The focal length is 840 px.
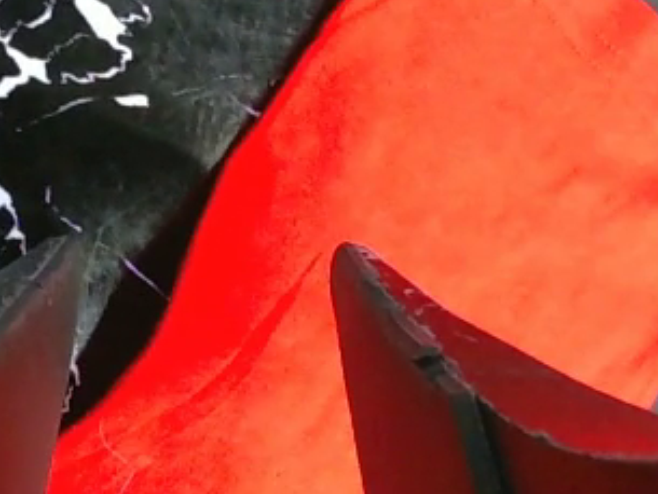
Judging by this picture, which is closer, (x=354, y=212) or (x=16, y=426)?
(x=16, y=426)

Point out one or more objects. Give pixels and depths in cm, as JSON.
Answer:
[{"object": "red sleeve", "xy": [488, 119], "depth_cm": 19.6}]

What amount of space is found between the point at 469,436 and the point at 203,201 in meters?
0.093

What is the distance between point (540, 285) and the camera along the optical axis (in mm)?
228

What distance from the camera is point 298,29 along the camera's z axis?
0.160 m

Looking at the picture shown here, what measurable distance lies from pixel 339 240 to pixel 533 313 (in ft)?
0.234

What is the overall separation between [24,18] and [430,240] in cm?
10.6

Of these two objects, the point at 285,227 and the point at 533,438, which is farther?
the point at 285,227

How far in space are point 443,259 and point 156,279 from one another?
0.240 ft

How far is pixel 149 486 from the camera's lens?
0.575ft

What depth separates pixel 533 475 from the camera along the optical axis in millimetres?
65

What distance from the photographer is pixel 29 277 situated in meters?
0.118

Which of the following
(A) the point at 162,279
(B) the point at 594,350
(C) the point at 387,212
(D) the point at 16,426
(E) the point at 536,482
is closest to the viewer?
(E) the point at 536,482

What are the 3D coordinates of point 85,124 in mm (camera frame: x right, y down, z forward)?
(-42, -21, 141)

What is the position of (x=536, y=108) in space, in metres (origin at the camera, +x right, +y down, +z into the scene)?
(0.048, -0.033, 0.203)

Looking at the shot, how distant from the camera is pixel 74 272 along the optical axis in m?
0.144

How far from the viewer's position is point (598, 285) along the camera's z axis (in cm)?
24.3

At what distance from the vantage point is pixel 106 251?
153 mm
